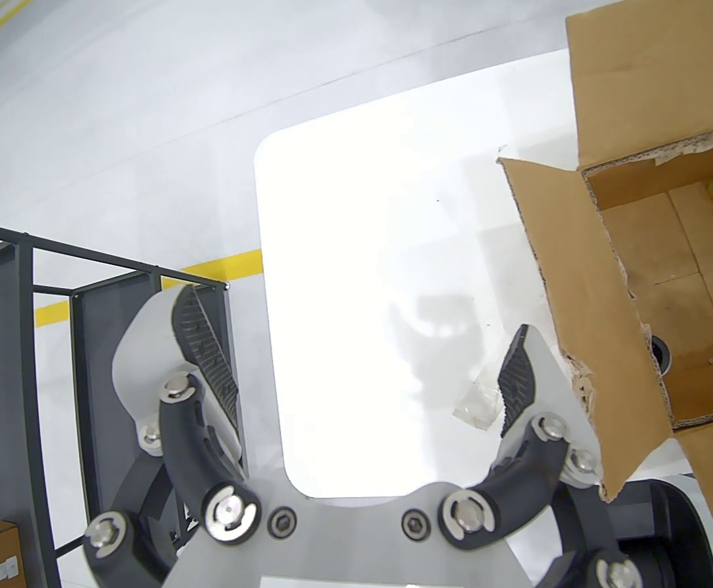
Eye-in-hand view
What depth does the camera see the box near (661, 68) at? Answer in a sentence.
That's 23.7 centimeters.
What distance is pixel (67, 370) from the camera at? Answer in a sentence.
The camera is 137.0 centimeters from pixel (67, 370).
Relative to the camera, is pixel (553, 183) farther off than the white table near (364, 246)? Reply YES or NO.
NO.
